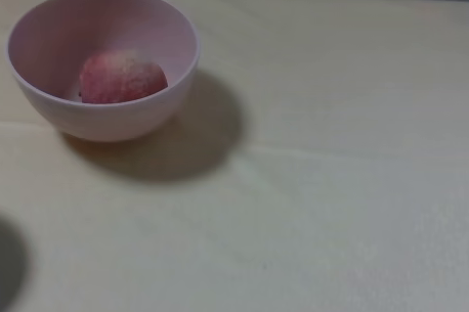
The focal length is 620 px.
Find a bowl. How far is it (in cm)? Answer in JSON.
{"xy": [51, 34], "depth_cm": 52.9}
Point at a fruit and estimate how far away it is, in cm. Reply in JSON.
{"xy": [122, 78], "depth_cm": 47.7}
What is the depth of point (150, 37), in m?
0.544
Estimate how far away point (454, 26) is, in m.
0.648
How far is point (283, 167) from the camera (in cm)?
50.9
